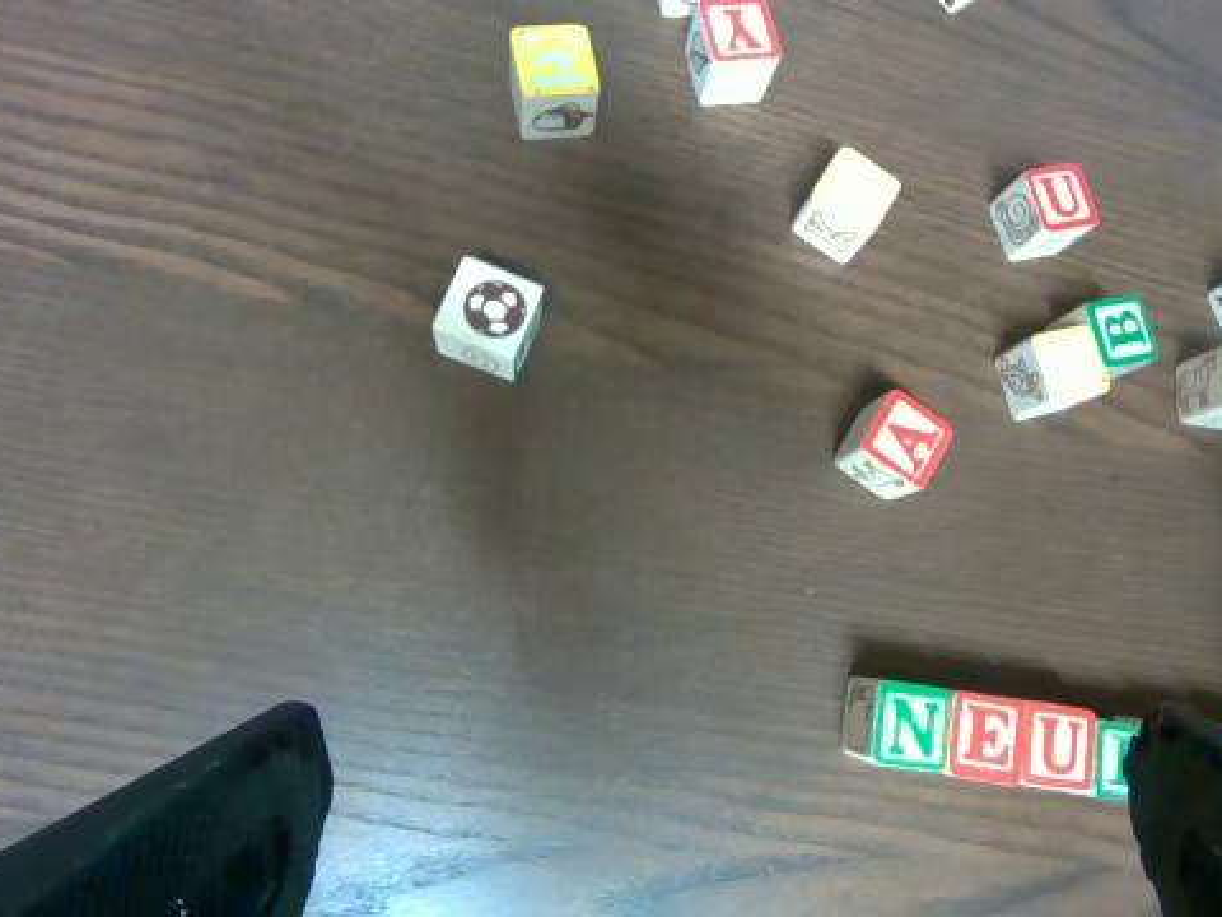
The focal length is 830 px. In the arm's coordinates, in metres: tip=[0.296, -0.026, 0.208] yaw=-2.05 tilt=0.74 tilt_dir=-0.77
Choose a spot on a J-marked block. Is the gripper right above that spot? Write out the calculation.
J-marked block: pixel (836, 220)
Going straight down, the gripper lands at: (564, 690)
Offset right in the image ≈ 0.098 m
Offset up in the image ≈ 0.187 m
Image right, in the arm's axes = (cos(yaw), sin(yaw)) = (cos(-2.05), sin(-2.05)) = (-0.461, -0.887)
Image up, in the arm's axes = (-sin(yaw), cos(yaw)) = (0.887, -0.461)
Move = offset right × image right + offset up × image up = 0.098 × (-0.461, -0.887) + 0.187 × (0.887, -0.461) = (0.121, -0.173) m
Goal = tip + move = (0.296, -0.026) + (0.121, -0.173) = (0.417, -0.199) m
Distance to move = √(0.121² + (-0.173)²) = 0.211 m
Lined up (within 0.02 m)? 0.211 ≥ 0.02, so no
